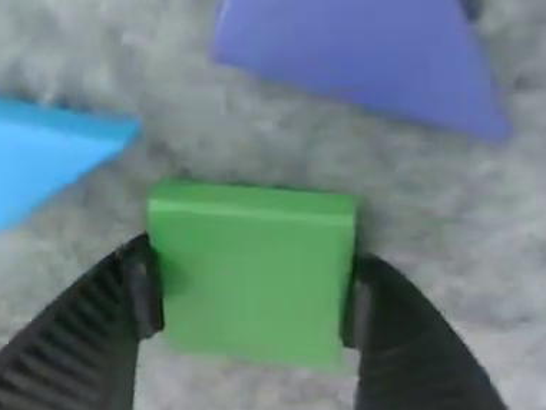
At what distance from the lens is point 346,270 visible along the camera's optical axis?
10.8cm

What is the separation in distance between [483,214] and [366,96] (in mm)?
32

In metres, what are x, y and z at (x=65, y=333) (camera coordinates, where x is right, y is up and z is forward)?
(-0.031, -0.019, 0.096)

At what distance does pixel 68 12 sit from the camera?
0.317 feet

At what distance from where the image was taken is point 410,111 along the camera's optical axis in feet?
0.308

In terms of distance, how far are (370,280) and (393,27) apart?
4.1 cm

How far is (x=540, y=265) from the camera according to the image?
0.378 feet

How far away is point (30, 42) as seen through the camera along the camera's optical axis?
10.0cm

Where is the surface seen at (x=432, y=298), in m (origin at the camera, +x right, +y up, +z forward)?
(0.028, -0.017, 0.121)

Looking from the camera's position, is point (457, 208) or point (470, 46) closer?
point (470, 46)

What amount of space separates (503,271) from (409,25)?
5.1 centimetres

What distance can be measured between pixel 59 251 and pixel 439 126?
0.072 metres

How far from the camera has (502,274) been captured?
117mm

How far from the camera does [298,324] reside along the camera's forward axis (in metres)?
0.115

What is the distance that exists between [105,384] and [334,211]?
4.2cm

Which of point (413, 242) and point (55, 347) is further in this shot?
point (413, 242)

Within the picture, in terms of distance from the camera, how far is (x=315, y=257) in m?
0.106

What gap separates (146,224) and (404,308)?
1.85 inches

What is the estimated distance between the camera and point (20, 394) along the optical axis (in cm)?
8.7

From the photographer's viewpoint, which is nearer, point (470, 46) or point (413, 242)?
point (470, 46)

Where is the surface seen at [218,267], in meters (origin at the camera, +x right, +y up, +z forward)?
(-0.009, -0.010, 0.109)
